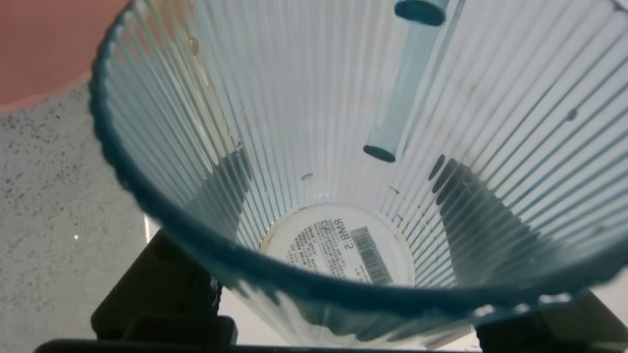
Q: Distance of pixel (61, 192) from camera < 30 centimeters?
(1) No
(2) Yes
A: 2
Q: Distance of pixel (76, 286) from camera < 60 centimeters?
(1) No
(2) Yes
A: 2
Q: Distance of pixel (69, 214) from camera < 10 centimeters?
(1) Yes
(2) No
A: 2
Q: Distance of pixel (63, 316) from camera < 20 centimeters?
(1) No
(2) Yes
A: 1
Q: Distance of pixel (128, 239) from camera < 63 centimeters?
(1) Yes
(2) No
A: 1
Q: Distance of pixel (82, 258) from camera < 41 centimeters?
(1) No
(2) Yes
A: 2
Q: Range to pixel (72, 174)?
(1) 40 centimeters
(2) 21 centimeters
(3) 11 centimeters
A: 2
